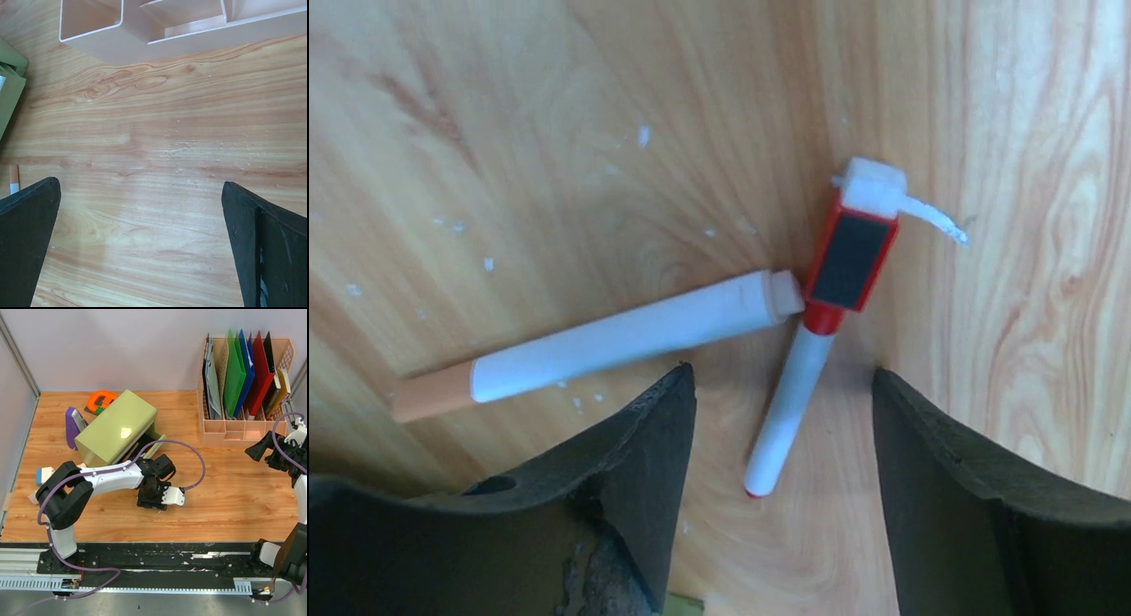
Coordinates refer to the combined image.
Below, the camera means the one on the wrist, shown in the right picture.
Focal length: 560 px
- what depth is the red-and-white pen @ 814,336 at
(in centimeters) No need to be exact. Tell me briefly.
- Approximately 13 cm.
